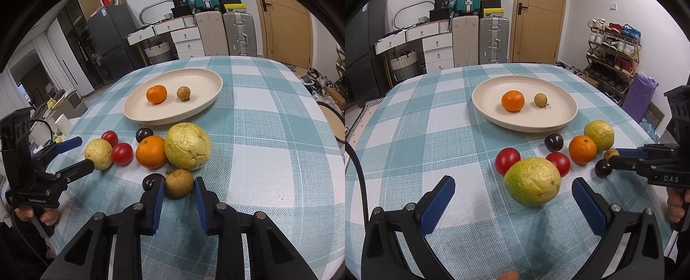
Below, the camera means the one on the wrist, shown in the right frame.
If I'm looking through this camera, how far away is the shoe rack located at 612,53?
133.9 centimetres
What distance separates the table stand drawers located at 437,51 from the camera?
127.7 centimetres
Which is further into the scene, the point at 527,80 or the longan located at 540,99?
the point at 527,80
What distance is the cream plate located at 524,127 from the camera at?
21.3 centimetres
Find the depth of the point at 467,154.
20.7 centimetres
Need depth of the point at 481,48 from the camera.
143.6 centimetres
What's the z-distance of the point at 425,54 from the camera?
124.9 centimetres
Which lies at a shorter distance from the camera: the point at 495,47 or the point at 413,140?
the point at 413,140
